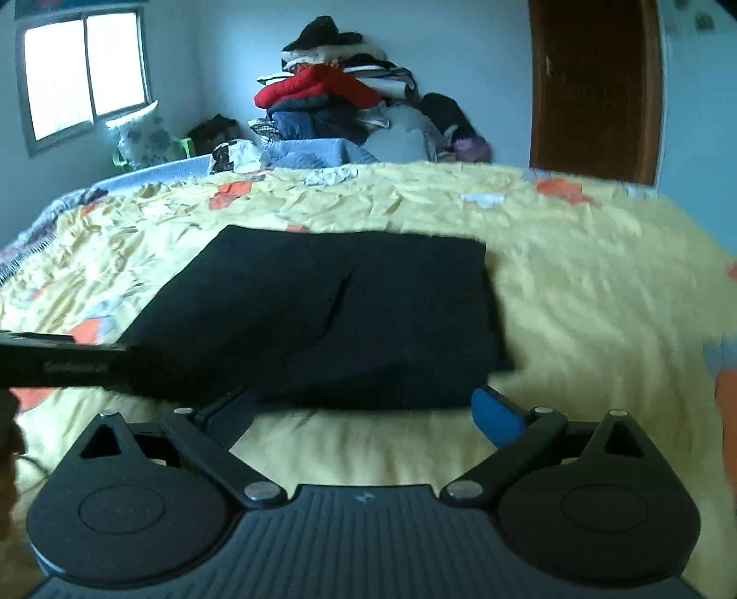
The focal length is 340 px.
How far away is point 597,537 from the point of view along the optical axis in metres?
0.04

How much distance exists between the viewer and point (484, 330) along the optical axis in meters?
0.20

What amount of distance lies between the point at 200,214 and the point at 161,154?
1.95m

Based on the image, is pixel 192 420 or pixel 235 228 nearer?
pixel 192 420

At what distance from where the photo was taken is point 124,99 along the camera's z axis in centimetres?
170.5

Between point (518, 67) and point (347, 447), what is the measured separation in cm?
251.0

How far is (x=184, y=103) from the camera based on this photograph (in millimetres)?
2201

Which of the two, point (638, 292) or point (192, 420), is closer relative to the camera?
point (192, 420)

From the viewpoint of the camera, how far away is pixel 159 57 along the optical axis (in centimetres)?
184.3

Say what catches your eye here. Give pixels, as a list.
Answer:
- dark bar (60,364)

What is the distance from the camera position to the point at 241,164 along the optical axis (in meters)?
0.87

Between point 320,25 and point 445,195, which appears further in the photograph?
point 320,25

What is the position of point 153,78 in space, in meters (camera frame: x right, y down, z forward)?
(-1.687, -1.825, 1.859)

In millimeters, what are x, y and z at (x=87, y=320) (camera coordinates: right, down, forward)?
(-309, 12, 289)

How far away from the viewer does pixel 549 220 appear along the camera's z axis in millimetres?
371

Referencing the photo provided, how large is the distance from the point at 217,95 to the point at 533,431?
320.2cm

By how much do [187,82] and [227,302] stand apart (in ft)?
10.11

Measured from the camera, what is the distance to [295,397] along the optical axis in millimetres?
181
